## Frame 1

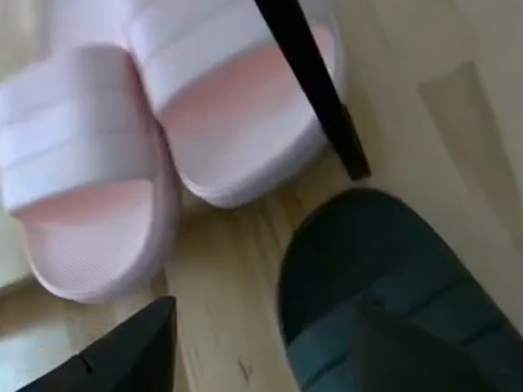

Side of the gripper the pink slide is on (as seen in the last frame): left
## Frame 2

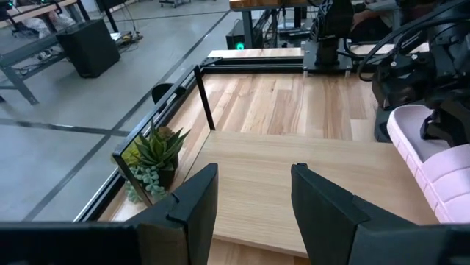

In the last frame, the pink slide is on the right.
